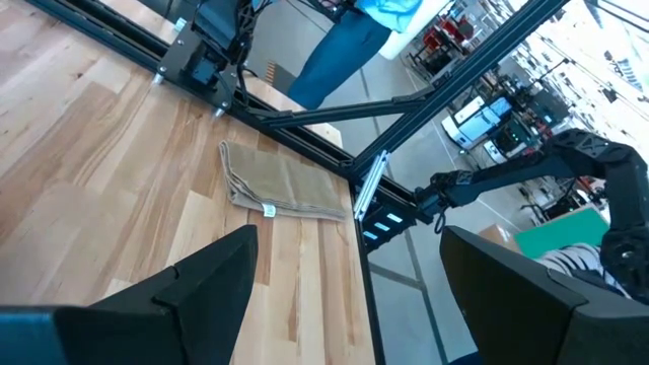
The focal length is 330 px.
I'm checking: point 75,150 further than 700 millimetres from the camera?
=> No.
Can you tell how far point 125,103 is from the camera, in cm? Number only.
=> 45.1
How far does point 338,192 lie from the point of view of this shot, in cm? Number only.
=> 67.3
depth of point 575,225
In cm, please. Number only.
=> 305.7
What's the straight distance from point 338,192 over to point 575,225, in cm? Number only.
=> 334.3
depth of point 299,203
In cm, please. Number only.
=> 55.7
